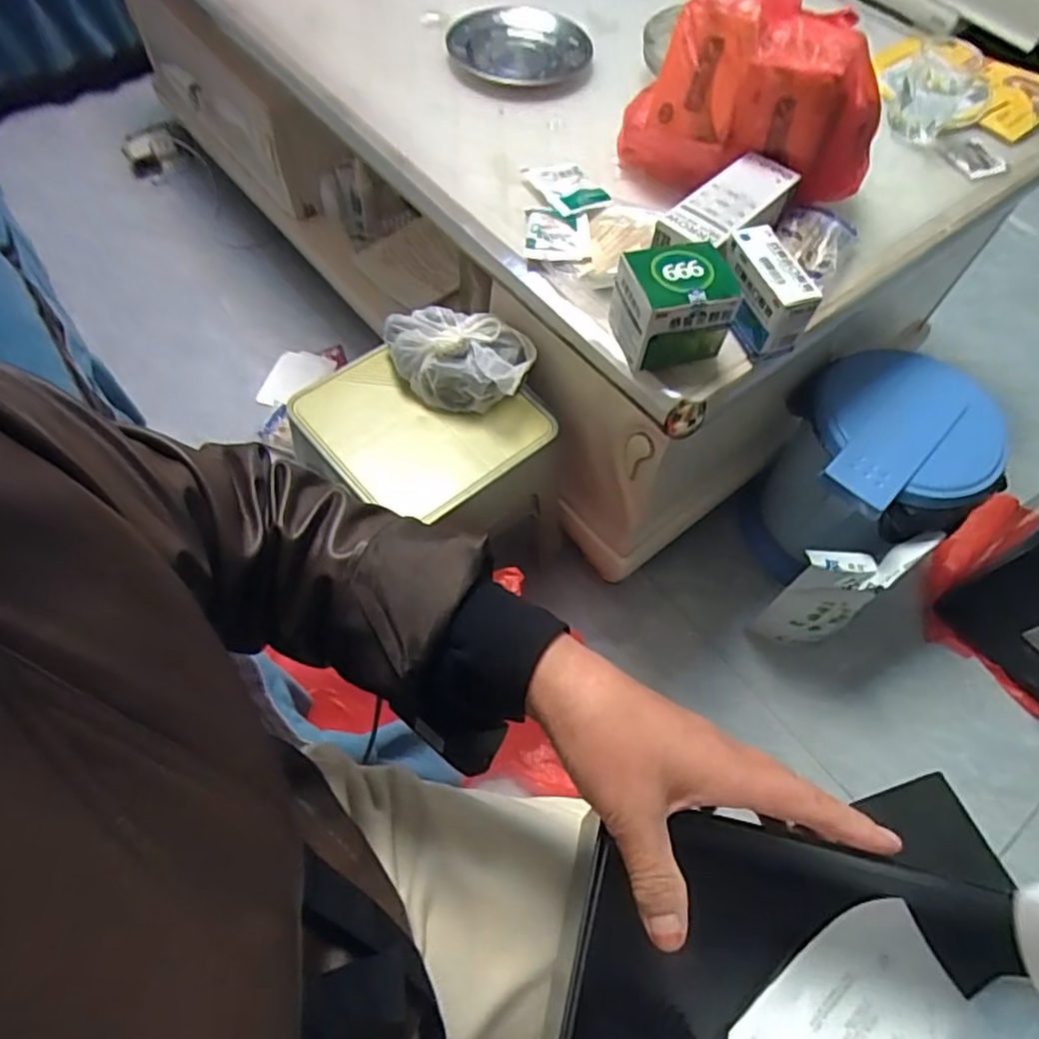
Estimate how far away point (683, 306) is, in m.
0.571
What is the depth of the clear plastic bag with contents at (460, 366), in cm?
76.2
